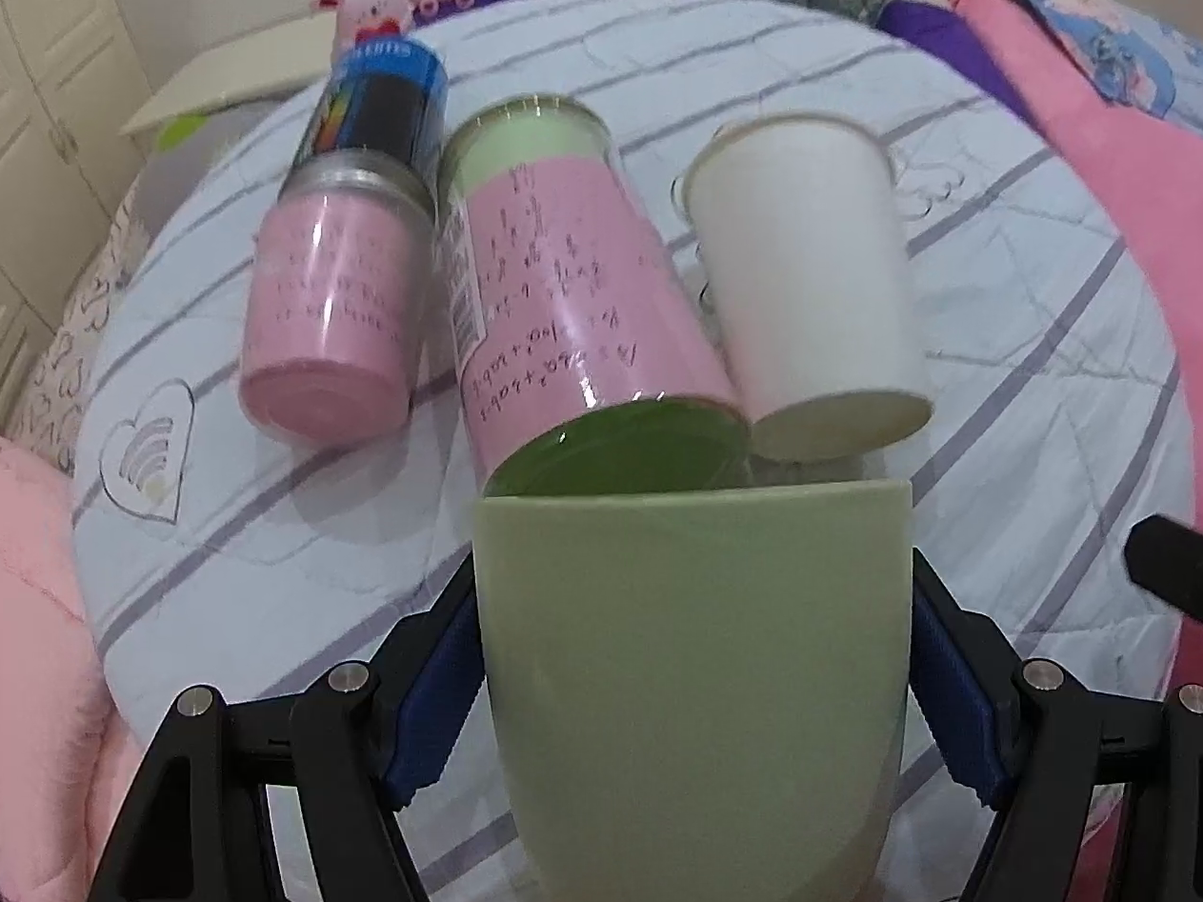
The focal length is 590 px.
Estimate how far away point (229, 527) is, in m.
0.150
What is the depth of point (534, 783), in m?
0.083
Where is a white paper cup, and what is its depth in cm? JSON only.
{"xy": [786, 198], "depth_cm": 15.0}
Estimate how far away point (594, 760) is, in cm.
7.9
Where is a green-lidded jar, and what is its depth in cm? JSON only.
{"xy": [595, 383], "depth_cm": 11.6}
